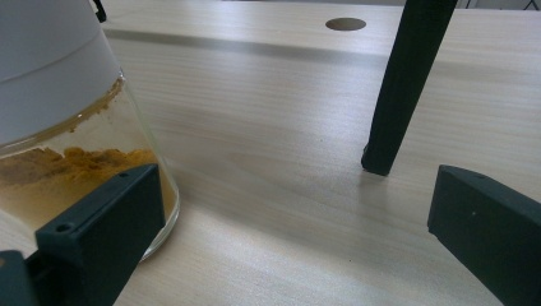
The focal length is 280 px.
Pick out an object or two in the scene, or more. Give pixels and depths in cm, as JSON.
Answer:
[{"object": "jar", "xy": [63, 120], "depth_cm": 11.2}]

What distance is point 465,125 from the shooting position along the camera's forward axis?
24.5cm

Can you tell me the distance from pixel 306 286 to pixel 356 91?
211mm

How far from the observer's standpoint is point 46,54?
10.1 centimetres

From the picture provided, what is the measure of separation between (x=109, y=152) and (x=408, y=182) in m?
0.193

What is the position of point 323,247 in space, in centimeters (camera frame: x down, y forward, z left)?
(5.9, 17.1, -3.3)

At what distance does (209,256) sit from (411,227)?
12.9 centimetres

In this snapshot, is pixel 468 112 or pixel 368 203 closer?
pixel 368 203

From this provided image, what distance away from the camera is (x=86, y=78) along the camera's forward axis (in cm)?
11.5

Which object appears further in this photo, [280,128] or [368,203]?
[280,128]

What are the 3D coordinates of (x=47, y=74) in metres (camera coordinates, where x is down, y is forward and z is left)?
(-0.029, 0.103, 0.083)

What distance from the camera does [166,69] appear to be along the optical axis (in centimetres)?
36.2

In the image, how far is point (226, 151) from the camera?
0.240 metres

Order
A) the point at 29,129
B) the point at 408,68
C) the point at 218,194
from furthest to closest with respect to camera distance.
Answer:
the point at 218,194 → the point at 408,68 → the point at 29,129

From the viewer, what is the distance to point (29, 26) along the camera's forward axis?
0.095 m

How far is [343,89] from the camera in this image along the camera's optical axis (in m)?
0.297

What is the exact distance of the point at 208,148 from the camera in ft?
0.800

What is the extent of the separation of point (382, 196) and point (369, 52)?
234 mm
